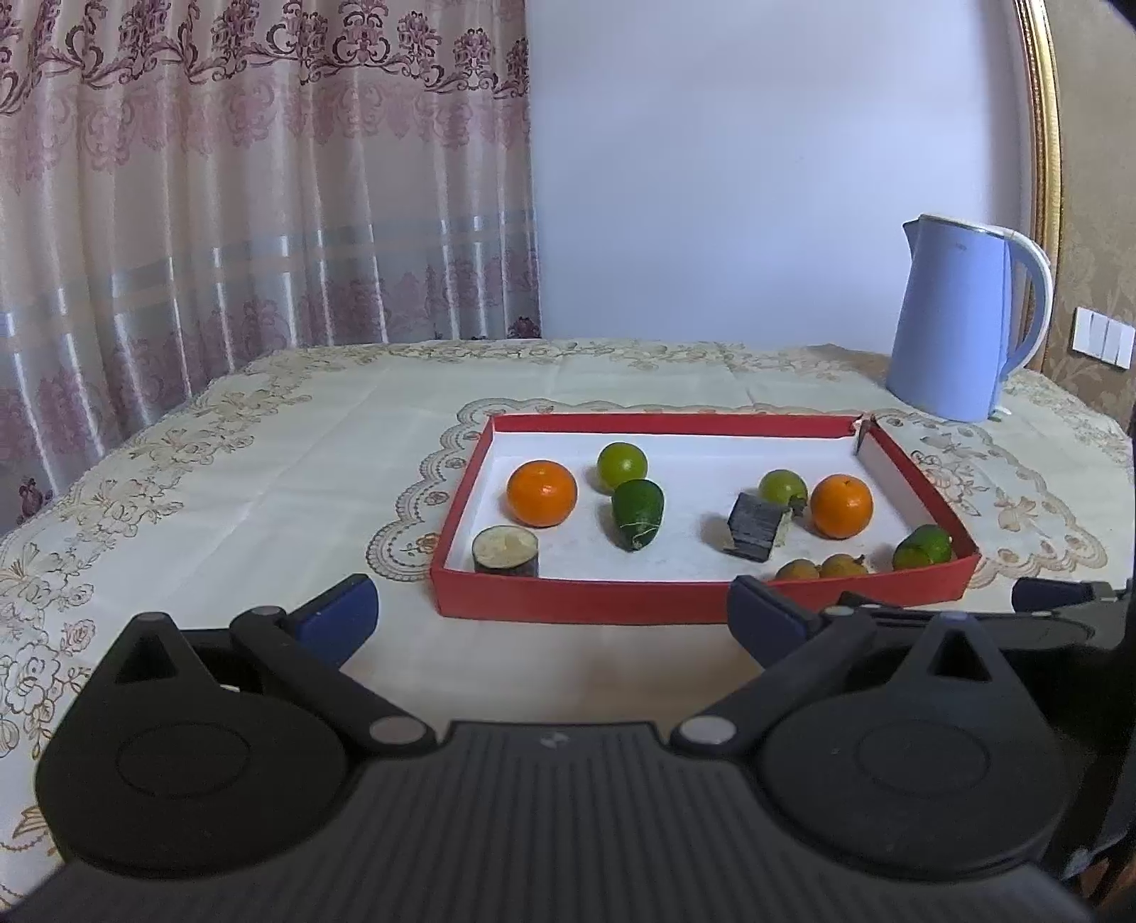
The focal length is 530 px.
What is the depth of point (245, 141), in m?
0.668
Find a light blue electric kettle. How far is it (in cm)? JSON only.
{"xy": [952, 357], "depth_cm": 45.8}
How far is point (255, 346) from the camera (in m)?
0.822
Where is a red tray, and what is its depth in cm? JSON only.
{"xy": [751, 440], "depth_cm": 39.5}
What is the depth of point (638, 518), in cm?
29.4
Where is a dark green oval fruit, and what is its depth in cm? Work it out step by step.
Position in the image: (637, 501)
Edges: (637, 478), (637, 549)
Size in pixels = 549 - 478 = 71 px
Real size ~ 4.3 cm
Depth = focal length * real size / size in pixels = 530 * 4.3 / 71 = 32.1 cm
